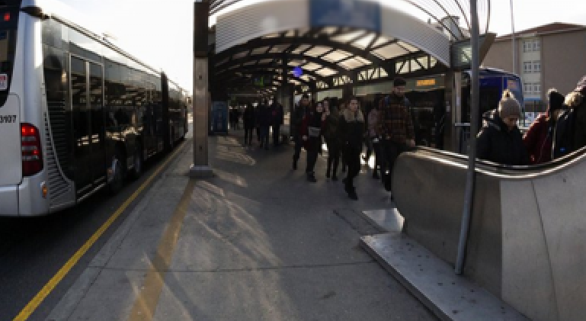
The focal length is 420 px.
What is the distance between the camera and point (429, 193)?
4.42 m

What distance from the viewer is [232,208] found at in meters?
6.65

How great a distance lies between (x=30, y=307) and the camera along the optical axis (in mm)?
3314

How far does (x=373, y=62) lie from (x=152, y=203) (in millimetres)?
9091

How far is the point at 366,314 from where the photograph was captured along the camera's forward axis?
3.29 meters

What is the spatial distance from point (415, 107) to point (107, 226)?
448 inches

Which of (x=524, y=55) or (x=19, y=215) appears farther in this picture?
(x=524, y=55)

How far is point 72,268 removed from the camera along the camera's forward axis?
4.16m

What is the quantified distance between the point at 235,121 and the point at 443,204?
2743cm

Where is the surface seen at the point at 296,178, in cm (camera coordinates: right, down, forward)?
(4, 38, 952)

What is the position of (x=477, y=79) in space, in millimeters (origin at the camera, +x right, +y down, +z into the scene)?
(1525, -681, 3546)

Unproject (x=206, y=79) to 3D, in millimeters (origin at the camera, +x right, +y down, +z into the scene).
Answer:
(-2126, -1989, 9988)

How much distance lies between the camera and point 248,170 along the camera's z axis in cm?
1077

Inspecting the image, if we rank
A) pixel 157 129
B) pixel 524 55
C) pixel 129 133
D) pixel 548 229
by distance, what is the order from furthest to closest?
pixel 524 55, pixel 157 129, pixel 129 133, pixel 548 229

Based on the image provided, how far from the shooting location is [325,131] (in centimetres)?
905

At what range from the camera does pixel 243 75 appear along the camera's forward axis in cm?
2151

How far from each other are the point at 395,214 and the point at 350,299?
2814 millimetres

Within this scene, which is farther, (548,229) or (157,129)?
(157,129)

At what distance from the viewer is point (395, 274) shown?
3.95m

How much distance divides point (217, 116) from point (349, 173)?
53.1 ft

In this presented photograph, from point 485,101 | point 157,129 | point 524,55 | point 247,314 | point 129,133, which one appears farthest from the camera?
point 524,55

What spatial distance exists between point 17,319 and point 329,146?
6949mm

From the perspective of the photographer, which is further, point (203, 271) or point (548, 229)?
point (203, 271)
